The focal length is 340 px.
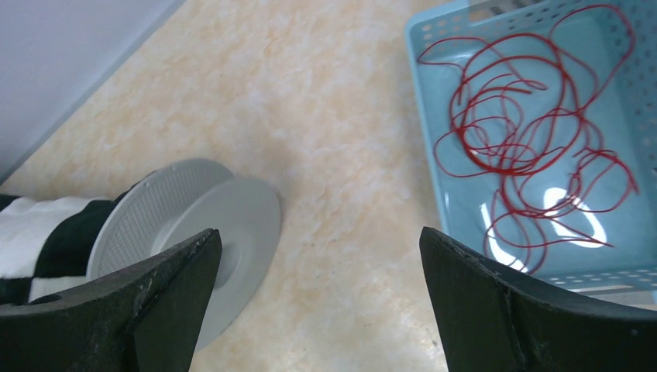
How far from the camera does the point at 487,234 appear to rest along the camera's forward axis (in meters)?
0.372

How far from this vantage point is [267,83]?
0.480 m

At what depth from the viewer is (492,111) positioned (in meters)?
0.383

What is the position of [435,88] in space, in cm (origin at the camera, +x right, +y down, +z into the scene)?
(12.9, -12.1, 40.5)

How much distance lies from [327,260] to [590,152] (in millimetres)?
316

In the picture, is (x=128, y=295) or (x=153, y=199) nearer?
(x=128, y=295)

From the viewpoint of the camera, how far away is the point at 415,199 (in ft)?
1.319

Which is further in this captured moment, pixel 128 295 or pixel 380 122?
pixel 380 122

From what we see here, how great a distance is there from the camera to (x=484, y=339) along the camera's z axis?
0.090 m

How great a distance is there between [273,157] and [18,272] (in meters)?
0.308

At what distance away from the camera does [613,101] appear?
34.6 centimetres

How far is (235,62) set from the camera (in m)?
0.500

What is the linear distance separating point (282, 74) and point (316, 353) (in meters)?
0.375

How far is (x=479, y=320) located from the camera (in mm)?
93

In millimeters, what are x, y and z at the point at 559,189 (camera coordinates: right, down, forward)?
(247, 1, 355)

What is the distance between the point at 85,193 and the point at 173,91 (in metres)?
0.236

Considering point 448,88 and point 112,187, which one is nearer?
point 448,88

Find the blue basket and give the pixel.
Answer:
[428,116]
